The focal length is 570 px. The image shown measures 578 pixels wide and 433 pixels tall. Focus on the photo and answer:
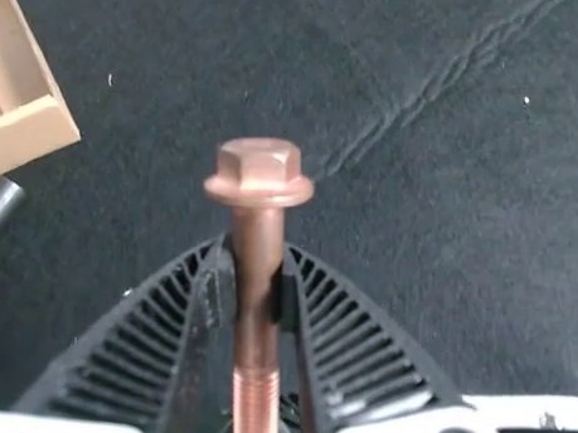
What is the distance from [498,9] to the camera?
33.9 cm

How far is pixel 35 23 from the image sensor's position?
314 mm

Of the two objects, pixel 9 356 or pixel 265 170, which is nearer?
pixel 265 170

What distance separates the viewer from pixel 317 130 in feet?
1.02

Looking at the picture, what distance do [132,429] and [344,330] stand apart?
39 mm

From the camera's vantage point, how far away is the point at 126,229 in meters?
0.29

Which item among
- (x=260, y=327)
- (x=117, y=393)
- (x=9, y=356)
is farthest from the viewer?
(x=9, y=356)

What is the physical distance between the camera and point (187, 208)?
0.961ft

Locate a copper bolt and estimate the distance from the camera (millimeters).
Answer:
[260, 176], 117 millimeters

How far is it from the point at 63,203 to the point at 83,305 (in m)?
0.05

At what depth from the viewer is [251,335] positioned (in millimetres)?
133

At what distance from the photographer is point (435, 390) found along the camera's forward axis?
8.8 centimetres

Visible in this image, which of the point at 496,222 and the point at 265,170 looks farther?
the point at 496,222

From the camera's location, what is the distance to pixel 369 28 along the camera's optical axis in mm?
334

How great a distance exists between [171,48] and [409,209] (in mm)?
160

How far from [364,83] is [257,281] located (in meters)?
0.22

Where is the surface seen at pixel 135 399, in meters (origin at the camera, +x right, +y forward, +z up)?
(-0.023, 0.087, -0.027)

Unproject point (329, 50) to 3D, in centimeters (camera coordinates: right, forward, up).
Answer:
(2.3, 32.8, 9.6)
